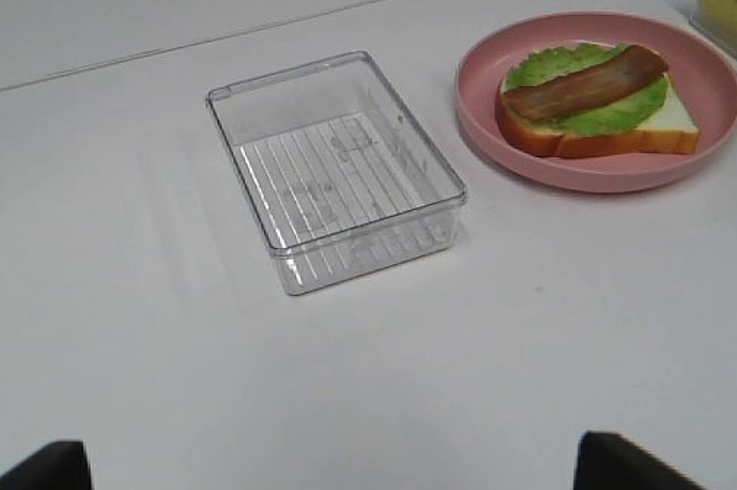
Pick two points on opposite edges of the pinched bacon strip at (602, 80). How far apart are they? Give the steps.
Real span ≈ 12.3 cm
Opposite edges: (517, 111), (661, 59)
Apparent span = sqrt((661 - 517)^2 + (111 - 59)^2) = 153 px
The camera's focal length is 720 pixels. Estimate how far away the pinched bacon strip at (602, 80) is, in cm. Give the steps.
Depth = focal length * real span / apparent span = 720 * 12.3 / 153 = 57.9 cm
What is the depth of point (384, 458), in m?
0.392
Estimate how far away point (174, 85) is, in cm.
64.4
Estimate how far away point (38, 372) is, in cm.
44.7
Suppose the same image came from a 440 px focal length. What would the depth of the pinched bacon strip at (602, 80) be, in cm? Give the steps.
Depth = focal length * real span / apparent span = 440 * 12.3 / 153 = 35.4 cm
